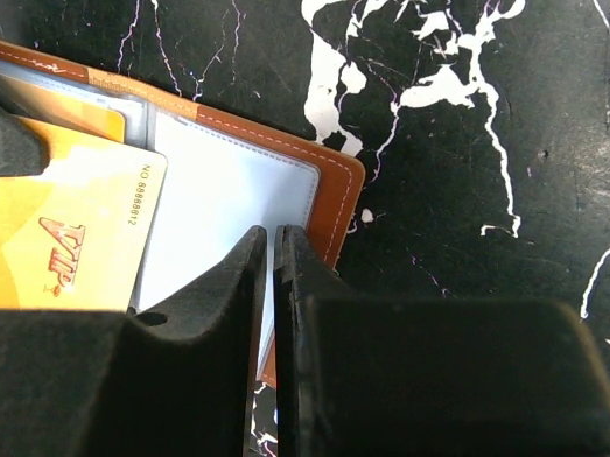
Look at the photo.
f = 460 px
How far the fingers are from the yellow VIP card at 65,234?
About 3.1in
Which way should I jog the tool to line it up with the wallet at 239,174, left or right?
Left
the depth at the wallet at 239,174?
About 5.9in
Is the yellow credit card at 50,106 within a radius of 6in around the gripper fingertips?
Yes
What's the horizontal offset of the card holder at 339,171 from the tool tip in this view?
0.8in right
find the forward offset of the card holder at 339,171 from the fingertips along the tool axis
About 0.3in
